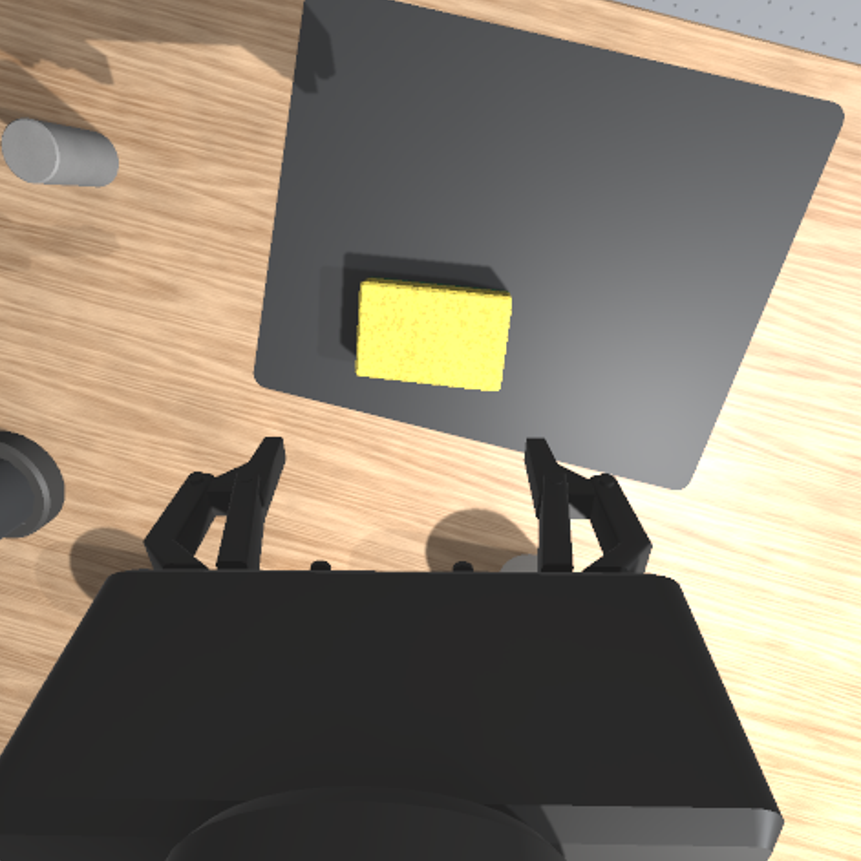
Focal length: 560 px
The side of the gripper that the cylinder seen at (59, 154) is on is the left.
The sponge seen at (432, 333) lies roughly 7.3 inches from the fingertips.
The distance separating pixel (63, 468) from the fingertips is 15.8 inches.
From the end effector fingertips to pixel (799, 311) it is 12.6 inches.
